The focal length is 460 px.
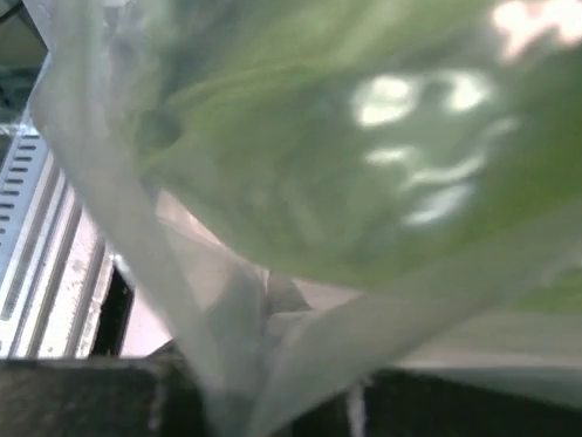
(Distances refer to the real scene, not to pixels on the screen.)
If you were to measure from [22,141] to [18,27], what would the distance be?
14.9 cm

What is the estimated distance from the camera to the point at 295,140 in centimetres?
13.0

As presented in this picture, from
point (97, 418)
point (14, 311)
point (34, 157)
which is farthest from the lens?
point (34, 157)

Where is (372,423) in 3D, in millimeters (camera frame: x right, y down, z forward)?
(6, 14, 32)

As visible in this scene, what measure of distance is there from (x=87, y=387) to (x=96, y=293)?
319 mm

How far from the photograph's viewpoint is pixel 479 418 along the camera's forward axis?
3.3 cm

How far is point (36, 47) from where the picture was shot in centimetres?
43.4

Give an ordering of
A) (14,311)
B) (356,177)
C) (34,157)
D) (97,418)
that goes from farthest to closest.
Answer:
(34,157) → (14,311) → (356,177) → (97,418)

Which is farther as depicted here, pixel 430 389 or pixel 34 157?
pixel 34 157

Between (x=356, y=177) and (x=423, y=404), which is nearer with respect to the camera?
(x=423, y=404)

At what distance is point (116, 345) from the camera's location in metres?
0.306

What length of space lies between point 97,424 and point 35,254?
1.182 ft

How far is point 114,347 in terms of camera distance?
306 mm

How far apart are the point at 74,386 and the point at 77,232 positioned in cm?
34.5

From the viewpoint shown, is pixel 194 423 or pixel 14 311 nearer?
pixel 194 423

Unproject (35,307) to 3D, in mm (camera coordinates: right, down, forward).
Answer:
(-188, 65, 324)

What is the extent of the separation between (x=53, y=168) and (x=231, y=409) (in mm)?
383

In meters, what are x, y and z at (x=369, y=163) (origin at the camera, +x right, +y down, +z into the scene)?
(0.021, -0.015, 0.127)

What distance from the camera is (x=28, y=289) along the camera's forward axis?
0.330 metres

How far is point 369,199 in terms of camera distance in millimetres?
123

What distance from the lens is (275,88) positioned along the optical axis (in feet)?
0.443

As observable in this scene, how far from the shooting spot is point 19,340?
0.315 metres
